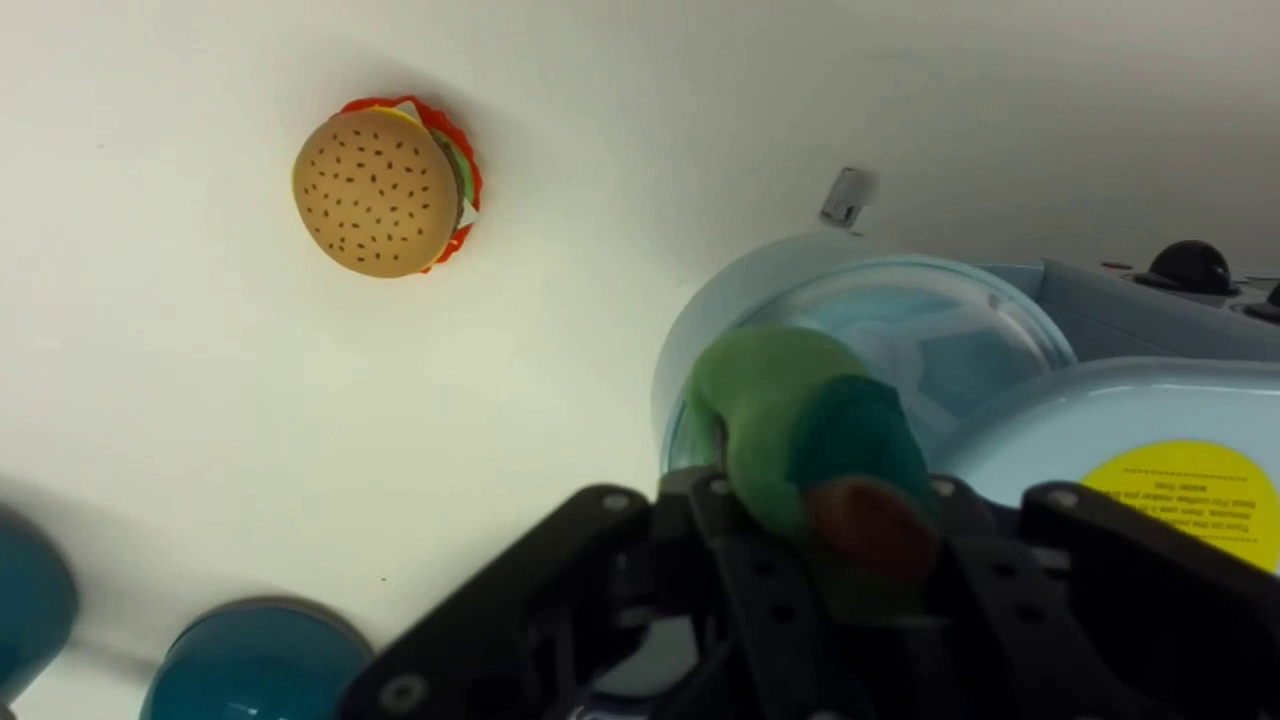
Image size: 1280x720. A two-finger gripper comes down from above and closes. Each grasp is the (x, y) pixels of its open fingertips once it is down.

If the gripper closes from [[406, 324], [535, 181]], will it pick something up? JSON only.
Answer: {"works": false, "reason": "slips"}

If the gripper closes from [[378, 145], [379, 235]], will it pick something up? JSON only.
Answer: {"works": false, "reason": "too_narrow"}

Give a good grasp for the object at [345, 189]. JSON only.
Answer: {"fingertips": [[353, 85], [432, 288]]}

